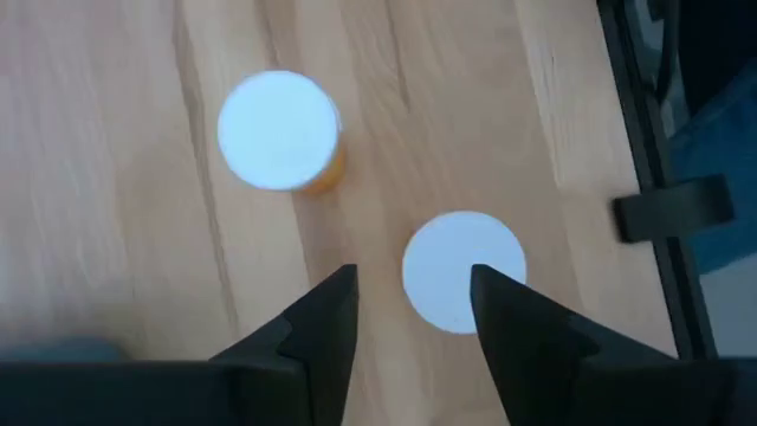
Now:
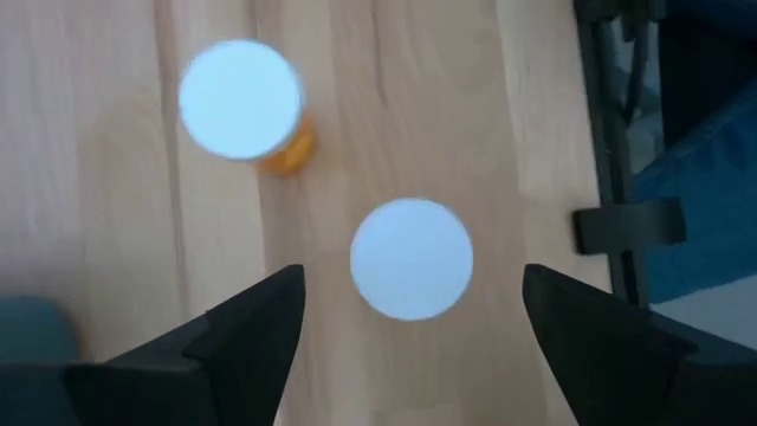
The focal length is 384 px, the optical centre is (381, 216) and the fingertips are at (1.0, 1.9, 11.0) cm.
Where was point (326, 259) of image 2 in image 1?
[368, 272]
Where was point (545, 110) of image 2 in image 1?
[574, 100]
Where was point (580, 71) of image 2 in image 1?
[606, 56]
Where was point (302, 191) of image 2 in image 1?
[337, 207]
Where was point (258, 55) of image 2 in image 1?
[292, 85]
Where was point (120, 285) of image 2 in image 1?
[170, 317]
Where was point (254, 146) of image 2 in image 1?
[294, 175]
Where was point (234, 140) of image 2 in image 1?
[275, 171]
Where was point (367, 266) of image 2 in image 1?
[419, 281]
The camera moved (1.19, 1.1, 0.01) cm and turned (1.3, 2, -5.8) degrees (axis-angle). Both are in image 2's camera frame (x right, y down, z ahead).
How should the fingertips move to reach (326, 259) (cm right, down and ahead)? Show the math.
Same point in image 1: (368, 272)
Lens distortion: small
Corrected for the turn = (368, 272) rotated by (-1.3, -2, 5.8) degrees = (348, 279)
Parallax in x = 348 - 326 = 22 px
Pixels from centre = 348 - 381 = -33 px
Depth = (focal length * move right - pixels from centre * move ahead) / parallax = (384 * 1.19 - (-33) * 0.01) / 22 = (456.96 - (-0.33)) / 22 = 457.29 / 22 = 20.8 cm
Right of the camera = (x - centre x) * depth / focal length = (326 - 381) * 20.8 / 384 = -3.0 cm
Down from the camera = (y - centre y) * depth / focal length = (259 - 216) * 20.8 / 384 = 2.3 cm
Offset = (right, down, depth) - fingertips = (-3.0, 2.3, 20.8) - (1.0, 1.9, 11.0) = (-4.0, 0.4, 9.8) cm
Between the fingers? no
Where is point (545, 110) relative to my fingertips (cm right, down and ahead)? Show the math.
Same point in image 1: (574, 100)
Lens distortion: small
Corrected for the turn = (574, 100) rotated by (-1.3, -2, 5.8) degrees = (566, 130)
Parallax in x = 566 - 545 = 21 px
Pixels from centre = 566 - 381 = 185 px
Depth = (focal length * move right - pixels from centre * move ahead) / parallax = (384 * 1.19 - 185 * 0.01) / 21 = (456.96 - 1.85) / 21 = 455.11 / 21 = 21.7 cm
Right of the camera = (x - centre x) * depth / focal length = (545 - 381) * 21.7 / 384 = 9.3 cm
Down from the camera = (y - centre y) * depth / focal length = (110 - 216) * 21.7 / 384 = -6.0 cm
Offset = (right, down, depth) - fingertips = (9.3, -6.0, 21.7) - (1.0, 1.9, 11.0) = (8.3, -7.9, 10.7) cm
Between the fingers? no
